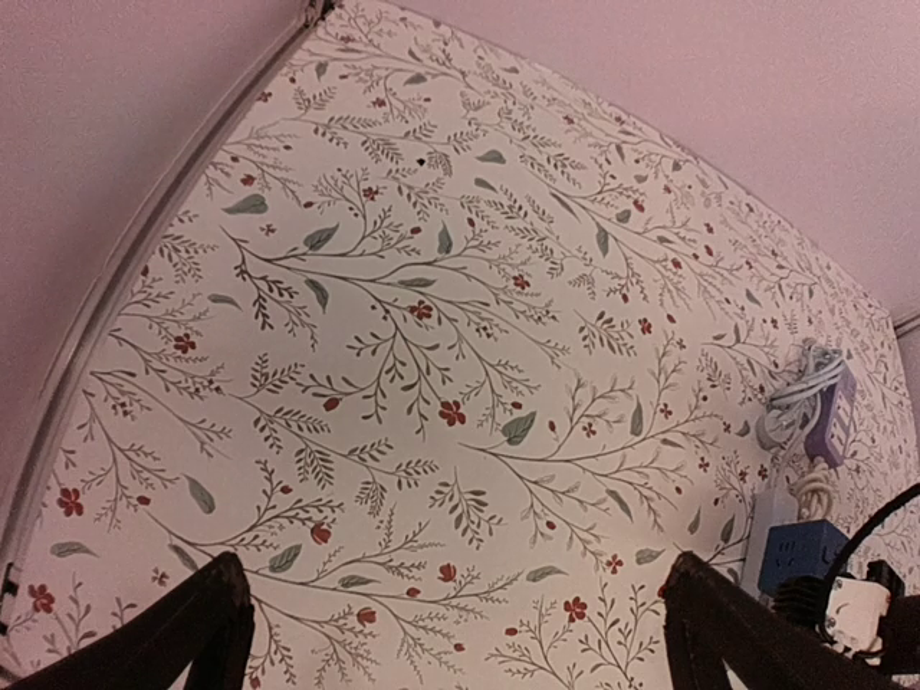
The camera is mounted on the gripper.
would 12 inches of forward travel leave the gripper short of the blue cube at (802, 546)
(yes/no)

No.

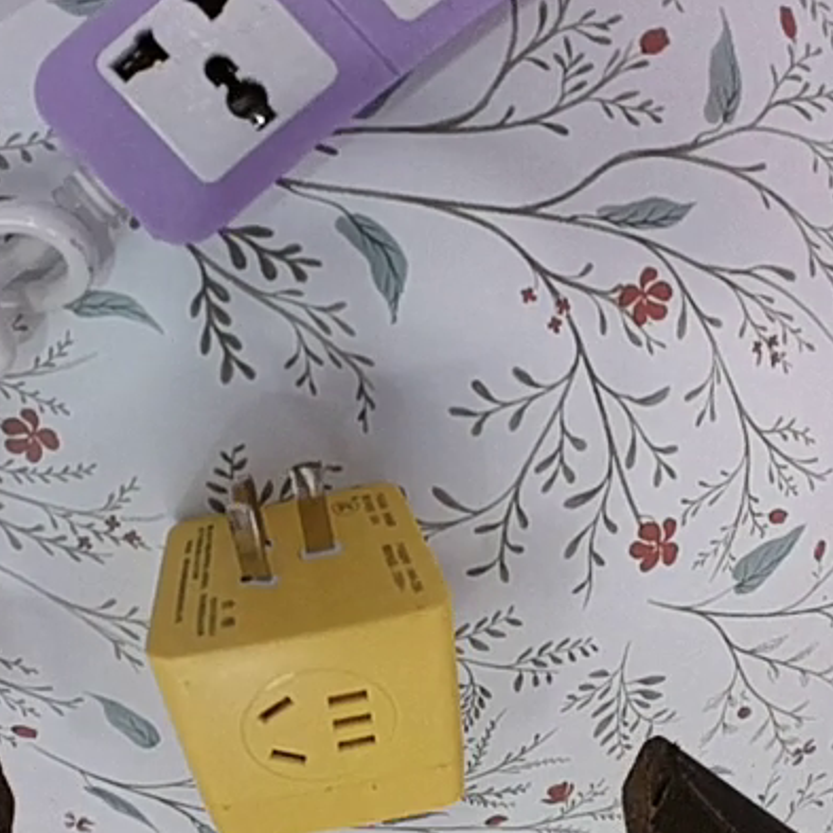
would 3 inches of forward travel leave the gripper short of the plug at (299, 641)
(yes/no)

No.

